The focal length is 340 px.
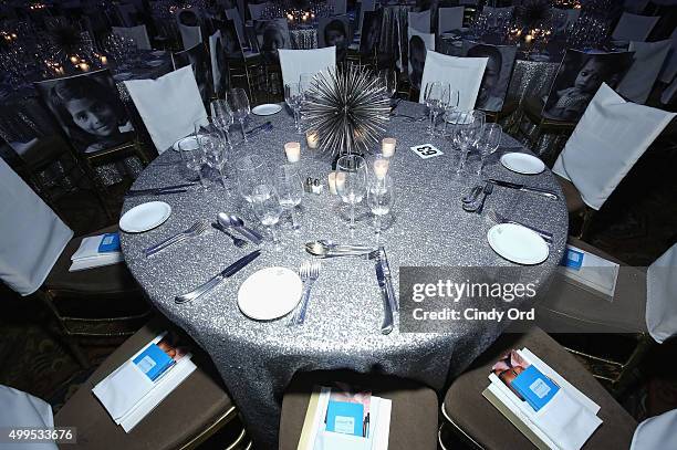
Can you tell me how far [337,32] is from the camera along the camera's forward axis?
13.5ft

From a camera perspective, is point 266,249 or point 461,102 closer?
point 266,249

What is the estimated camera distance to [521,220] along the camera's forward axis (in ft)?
3.94

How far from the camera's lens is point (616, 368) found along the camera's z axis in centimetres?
152

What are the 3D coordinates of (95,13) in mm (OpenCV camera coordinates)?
(-3850, -3350, 5457)

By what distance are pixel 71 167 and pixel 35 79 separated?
78 centimetres

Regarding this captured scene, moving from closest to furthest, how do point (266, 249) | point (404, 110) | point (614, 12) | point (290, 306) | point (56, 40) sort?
1. point (290, 306)
2. point (266, 249)
3. point (404, 110)
4. point (56, 40)
5. point (614, 12)

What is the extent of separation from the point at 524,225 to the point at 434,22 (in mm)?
5190

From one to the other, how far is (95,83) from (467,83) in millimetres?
2520

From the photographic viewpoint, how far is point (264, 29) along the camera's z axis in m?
3.97

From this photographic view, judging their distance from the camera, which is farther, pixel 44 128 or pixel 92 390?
pixel 44 128

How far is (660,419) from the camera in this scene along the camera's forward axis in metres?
0.88

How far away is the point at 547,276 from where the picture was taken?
1.00m

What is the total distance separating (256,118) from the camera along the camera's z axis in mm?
2008

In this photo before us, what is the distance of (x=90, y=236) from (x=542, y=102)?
11.2 ft

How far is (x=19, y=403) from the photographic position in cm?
88

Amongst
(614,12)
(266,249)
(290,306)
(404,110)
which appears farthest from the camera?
(614,12)

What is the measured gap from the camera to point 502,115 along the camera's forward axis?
304cm

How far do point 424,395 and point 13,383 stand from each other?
215cm

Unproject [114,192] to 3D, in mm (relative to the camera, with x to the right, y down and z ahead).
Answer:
(-1996, -286, 3066)

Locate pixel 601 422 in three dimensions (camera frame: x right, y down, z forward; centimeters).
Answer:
(77, 58, 101)

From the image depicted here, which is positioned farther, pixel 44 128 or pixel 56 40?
pixel 56 40

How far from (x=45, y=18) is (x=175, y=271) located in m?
5.30
